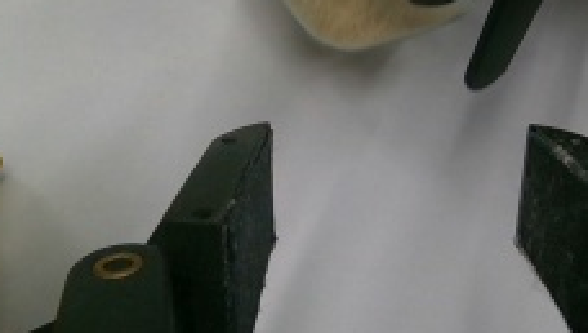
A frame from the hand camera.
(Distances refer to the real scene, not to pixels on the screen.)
> Pixel (578,233) is how far from pixel (310,285)?
approx. 9.9 cm
> For this image, is pixel (326,58) less than 30 cm away from the camera? Reply YES or NO.
YES
> Is the distance from the camera to pixel (310,285) greater than the distance to pixel (578,233)? Reply YES or NO.
YES
